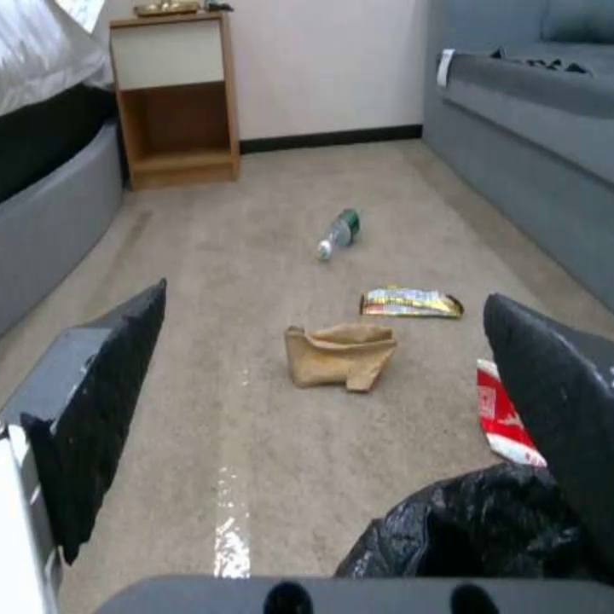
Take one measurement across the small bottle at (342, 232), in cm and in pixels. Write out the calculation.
Real size ≈ 14.8 cm
Edge pixels: (324, 260), (356, 211)
Size in pixels = √((356 − 324)² + (260 − 211)²) = 59 px
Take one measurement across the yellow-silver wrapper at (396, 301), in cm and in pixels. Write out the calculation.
Real size ≈ 20.7 cm
Edge pixels: (361, 299), (462, 306)
Size in pixels = √((462 − 361)² + (306 − 299)²) = 101 px
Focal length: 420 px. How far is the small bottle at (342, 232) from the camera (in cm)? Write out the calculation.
Depth = focal length × real size ÷ size in pixels = 420 × 14.8 ÷ 59 = 105.4 cm
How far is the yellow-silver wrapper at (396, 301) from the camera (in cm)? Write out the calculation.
Depth = focal length × real size ÷ size in pixels = 420 × 20.7 ÷ 101 = 86.1 cm
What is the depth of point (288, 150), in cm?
188.2
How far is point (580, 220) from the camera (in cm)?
87.4
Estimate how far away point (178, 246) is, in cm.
118.6
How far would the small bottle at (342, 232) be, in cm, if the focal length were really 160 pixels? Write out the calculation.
Depth = focal length × real size ÷ size in pixels = 160 × 14.8 ÷ 59 = 40.1 cm
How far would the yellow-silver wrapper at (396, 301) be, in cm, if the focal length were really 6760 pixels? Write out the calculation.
Depth = focal length × real size ÷ size in pixels = 6760 × 20.7 ÷ 101 = 1385.5 cm
